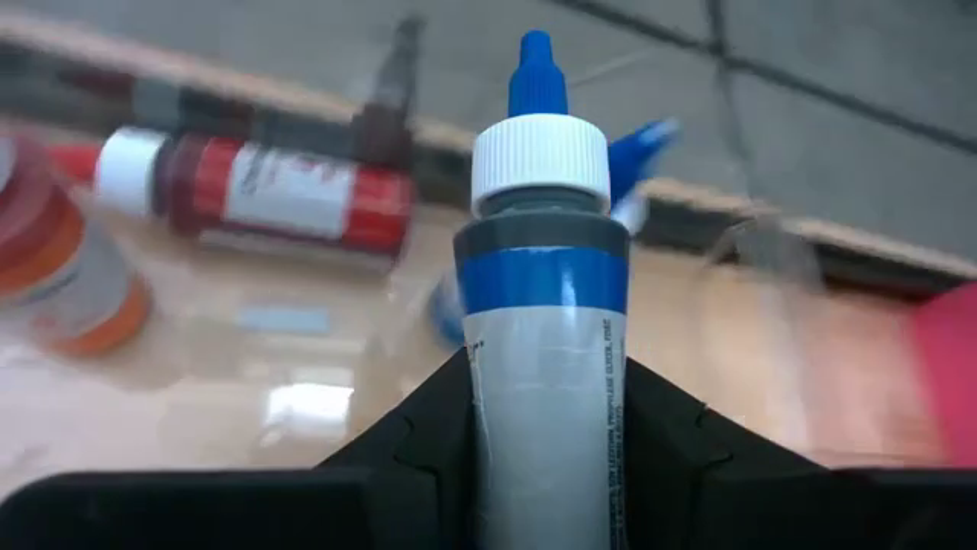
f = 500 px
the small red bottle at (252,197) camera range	6.4 inches
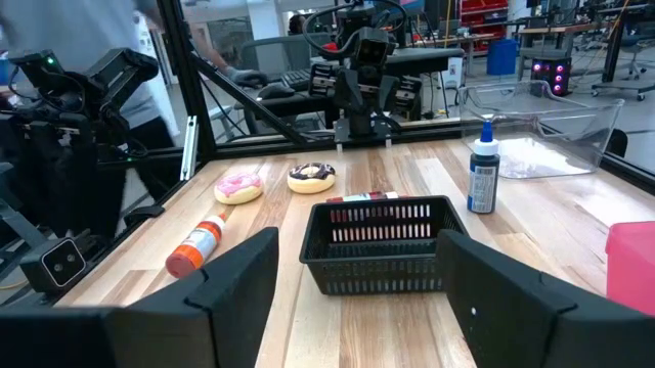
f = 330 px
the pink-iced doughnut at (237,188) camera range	21.5 inches
